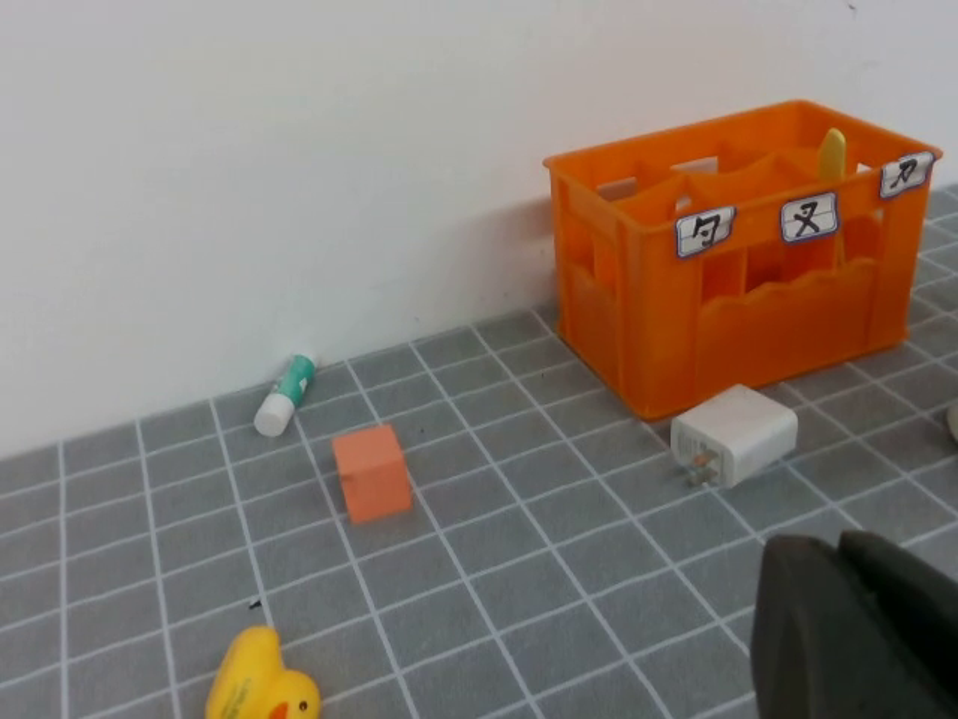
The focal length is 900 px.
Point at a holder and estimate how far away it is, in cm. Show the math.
Pixel: (779, 316)
Edge pixels: (559, 298), (925, 214)
Span in the image = √((925 − 559)² + (298 − 214)²) = 376 px
Real span ≈ 23.3 cm
Distance from the camera = focal length × real span / span in the image = 900 × 23.3 / 376 = 55.8 cm
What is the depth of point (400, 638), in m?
0.442
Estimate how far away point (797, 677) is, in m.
0.094
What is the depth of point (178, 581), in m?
0.494
